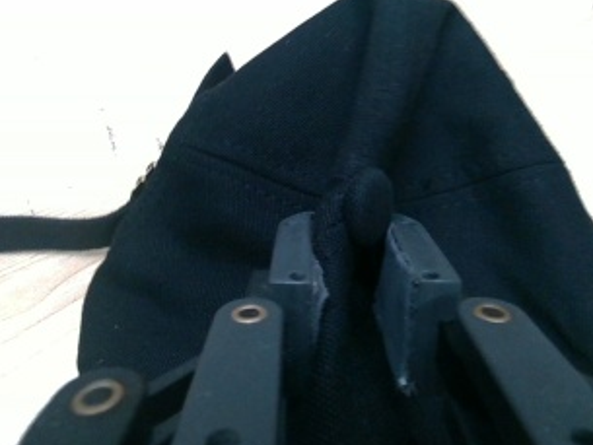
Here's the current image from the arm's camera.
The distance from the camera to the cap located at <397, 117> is 11.3cm.
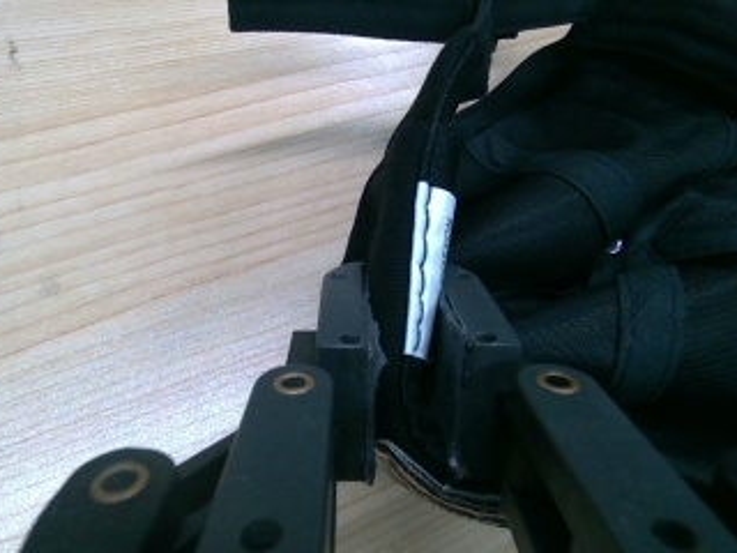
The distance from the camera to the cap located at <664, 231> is 11.5cm.
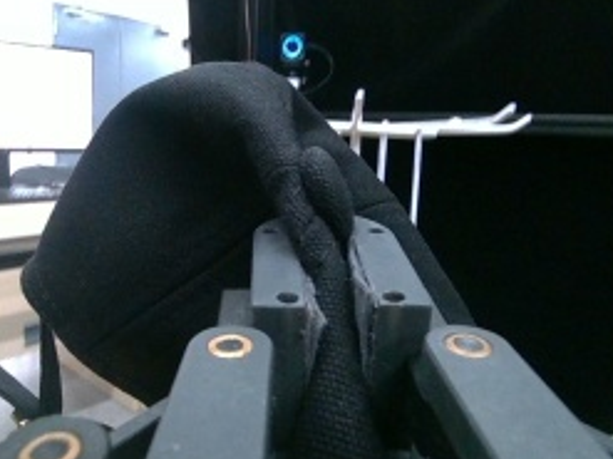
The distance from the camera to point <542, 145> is 124.8cm.
